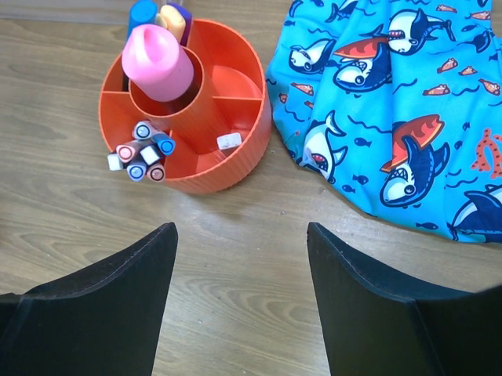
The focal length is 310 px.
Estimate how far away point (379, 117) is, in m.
0.297
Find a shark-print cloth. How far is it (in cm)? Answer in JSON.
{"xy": [384, 86], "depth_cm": 29.7}
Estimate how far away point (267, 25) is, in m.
0.369
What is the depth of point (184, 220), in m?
0.339
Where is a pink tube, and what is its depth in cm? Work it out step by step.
Location: (155, 63)
Opposite edges: (135, 83), (178, 41)
Size in pixels = sqrt((178 - 135)^2 + (83 - 41)^2) = 60 px
Actual size ≈ 4.0 cm
Depth = focal length * actual size / size in pixels = 310 * 4.0 / 60 = 20.7 cm
